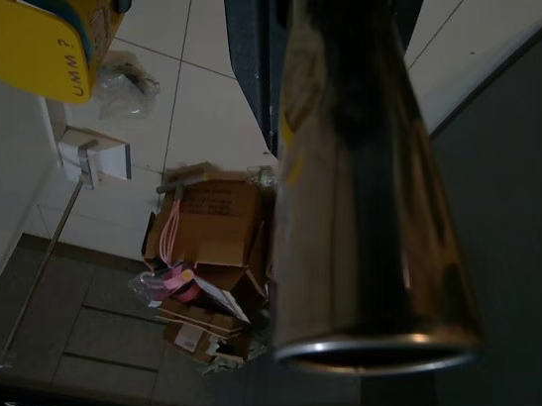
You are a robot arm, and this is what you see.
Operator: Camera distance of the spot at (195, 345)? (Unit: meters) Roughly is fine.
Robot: 1.28 m
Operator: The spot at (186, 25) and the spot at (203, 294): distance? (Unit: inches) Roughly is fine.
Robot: 33 in
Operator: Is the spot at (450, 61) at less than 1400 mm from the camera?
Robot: yep
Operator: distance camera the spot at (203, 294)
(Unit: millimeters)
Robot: 1322 mm
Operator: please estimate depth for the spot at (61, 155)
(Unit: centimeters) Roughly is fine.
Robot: 123 cm
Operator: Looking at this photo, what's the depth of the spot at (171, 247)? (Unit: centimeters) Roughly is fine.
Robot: 120 cm
